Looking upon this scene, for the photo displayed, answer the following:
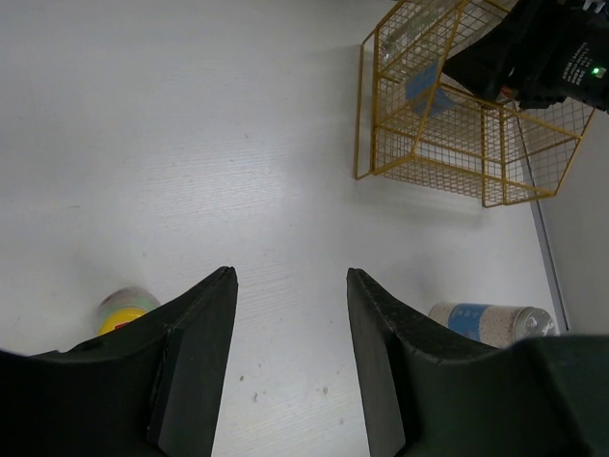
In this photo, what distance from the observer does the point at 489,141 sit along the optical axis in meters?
0.64

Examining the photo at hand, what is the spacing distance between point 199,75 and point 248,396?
37.3cm

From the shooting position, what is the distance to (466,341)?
75 mm

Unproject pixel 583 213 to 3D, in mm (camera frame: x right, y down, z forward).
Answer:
(501, -27, 668)

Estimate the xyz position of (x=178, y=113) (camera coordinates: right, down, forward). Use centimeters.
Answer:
(-14.2, -13.0, 42.8)

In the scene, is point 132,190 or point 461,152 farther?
point 461,152

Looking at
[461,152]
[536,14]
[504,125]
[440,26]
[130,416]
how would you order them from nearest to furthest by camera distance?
[130,416] → [536,14] → [440,26] → [461,152] → [504,125]

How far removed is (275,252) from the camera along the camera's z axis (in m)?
0.45

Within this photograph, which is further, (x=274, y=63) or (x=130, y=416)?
(x=274, y=63)

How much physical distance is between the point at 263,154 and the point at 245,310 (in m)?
0.19

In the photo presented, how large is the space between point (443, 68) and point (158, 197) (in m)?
0.33

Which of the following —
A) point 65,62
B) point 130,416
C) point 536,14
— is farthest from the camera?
point 65,62

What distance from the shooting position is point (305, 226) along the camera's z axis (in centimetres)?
47.6

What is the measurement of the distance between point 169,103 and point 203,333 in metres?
0.39

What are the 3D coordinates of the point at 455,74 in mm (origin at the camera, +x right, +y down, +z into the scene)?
(154, -157, 383)

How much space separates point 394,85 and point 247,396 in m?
0.46

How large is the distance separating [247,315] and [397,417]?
1.234ft

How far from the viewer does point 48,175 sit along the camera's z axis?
0.37m

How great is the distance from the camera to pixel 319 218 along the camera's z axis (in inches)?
19.09

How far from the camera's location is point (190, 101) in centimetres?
43.5

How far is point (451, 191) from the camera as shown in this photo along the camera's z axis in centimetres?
58.5

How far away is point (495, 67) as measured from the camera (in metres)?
0.34

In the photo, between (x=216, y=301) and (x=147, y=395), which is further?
(x=216, y=301)
